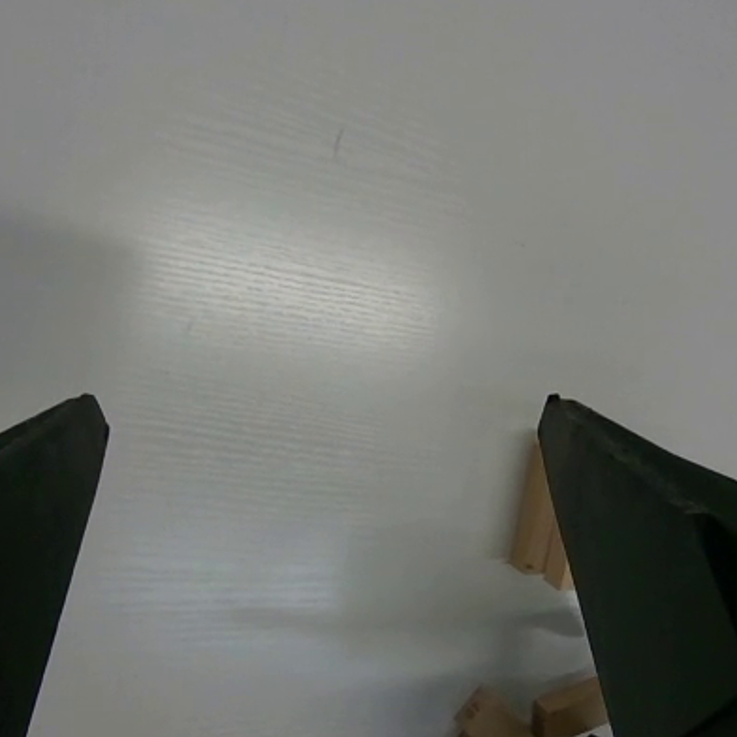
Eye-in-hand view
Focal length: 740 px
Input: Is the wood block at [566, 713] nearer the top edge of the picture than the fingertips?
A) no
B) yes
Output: A
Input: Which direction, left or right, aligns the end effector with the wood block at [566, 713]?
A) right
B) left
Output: A
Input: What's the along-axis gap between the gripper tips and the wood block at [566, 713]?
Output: 2.4 centimetres
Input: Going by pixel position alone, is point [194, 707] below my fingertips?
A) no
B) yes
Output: B
